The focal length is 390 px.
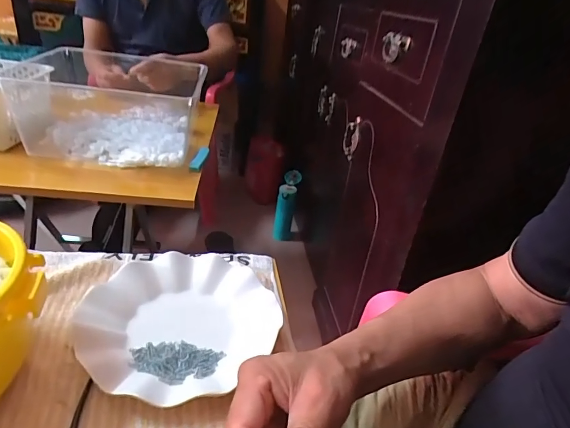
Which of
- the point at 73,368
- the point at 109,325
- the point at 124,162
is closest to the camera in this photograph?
the point at 73,368

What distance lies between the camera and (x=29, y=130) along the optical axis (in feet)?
2.15

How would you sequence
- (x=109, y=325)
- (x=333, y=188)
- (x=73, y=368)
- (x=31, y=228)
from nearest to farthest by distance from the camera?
(x=73, y=368), (x=109, y=325), (x=31, y=228), (x=333, y=188)

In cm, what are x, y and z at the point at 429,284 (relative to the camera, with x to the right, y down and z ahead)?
(15.5, 7.6, 41.7)

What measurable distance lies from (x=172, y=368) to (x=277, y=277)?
182mm

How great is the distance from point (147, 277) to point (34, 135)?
0.42 meters

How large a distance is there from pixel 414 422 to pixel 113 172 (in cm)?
59.0

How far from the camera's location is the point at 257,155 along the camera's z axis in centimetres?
167.7

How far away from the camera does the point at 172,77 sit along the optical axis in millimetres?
927

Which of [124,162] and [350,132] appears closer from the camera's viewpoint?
[124,162]

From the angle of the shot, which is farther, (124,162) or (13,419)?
(124,162)

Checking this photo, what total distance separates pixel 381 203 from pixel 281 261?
2.485 feet

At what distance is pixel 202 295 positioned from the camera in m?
0.43

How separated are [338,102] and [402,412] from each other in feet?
2.99

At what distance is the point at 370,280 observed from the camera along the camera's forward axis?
27.05 inches

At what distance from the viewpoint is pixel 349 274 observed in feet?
2.97

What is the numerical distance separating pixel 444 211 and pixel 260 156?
122.7cm

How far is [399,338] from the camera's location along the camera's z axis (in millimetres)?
348

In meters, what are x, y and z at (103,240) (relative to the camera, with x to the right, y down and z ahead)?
(-0.502, 0.073, 1.071)

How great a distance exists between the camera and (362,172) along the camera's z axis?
2.639 feet

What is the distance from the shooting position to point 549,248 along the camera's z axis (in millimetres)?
301

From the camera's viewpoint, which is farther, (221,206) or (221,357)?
(221,206)

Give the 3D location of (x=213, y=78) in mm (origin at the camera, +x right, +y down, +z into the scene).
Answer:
(-248, -470, 1349)
